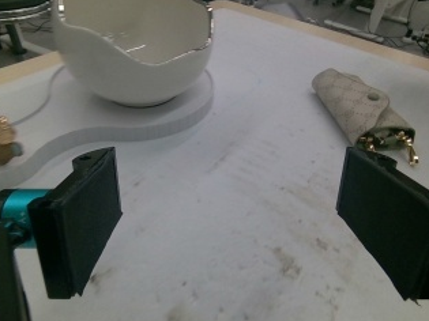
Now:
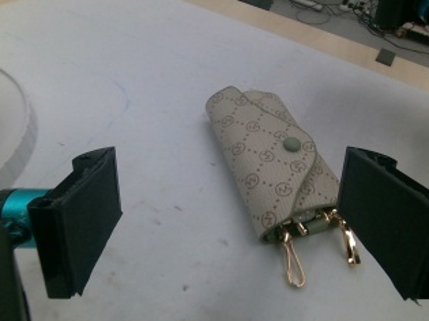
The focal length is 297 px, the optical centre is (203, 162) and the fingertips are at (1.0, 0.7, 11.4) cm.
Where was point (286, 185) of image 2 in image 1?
[371, 113]
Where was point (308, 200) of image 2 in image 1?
[384, 123]
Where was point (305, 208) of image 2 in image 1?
[383, 127]
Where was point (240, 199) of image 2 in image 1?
[339, 128]
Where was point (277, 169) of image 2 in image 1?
[364, 107]
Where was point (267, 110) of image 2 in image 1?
[356, 81]
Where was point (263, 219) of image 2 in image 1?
[357, 130]
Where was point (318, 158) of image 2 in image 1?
[390, 106]
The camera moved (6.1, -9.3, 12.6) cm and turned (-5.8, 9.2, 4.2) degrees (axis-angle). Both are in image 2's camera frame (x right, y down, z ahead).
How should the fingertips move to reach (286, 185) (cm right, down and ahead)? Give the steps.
In image 1: (371, 113)
Lens distortion: small
With the camera's turn undone = (371, 113) rotated by (5.8, -9.2, -4.2) degrees = (311, 76)
Shift in y = 76 - 185 = -109 px
Pixels from centre = 76 - 162 = -86 px
Depth = (focal length × move down - pixels from centre × move ahead) / shift = (297 × (-9.3) - (-86) × 12.6) / (-109) = (-2762.1 - (-1083.6)) / (-109) = -1678.5 / (-109) = 15.4 cm
Right of the camera = (x - centre x) × depth / focal length = (286 - 203) × 15.4 / 297 = 4.3 cm
Down from the camera = (y - centre y) × depth / focal length = (185 - 162) × 15.4 / 297 = 1.2 cm
Offset = (right, down, depth) - fingertips = (4.3, 1.2, 15.4) - (1.0, 0.7, 11.4) = (3.3, 0.5, 4.0) cm
Between the fingers? no
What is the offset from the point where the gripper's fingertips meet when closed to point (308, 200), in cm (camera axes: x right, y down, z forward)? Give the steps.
In image 1: (384, 123)
Lens distortion: small
With the camera's turn undone = (384, 123) rotated by (5.8, -9.2, -4.2) degrees = (323, 85)
Shift in y = 85 - 200 = -115 px
Pixels from centre = 85 - 162 = -77 px
Depth = (focal length × move down - pixels from centre × move ahead) / shift = (297 × (-9.3) - (-77) × 12.6) / (-115) = (-2762.1 - (-970.2)) / (-115) = -1791.9 / (-115) = 15.6 cm
Right of the camera = (x - centre x) × depth / focal length = (308 - 203) × 15.6 / 297 = 5.5 cm
Down from the camera = (y - centre y) × depth / focal length = (200 - 162) × 15.6 / 297 = 2.0 cm
Offset = (right, down, depth) - fingertips = (5.5, 2.0, 15.6) - (1.0, 0.7, 11.4) = (4.5, 1.3, 4.2) cm
Between the fingers? no
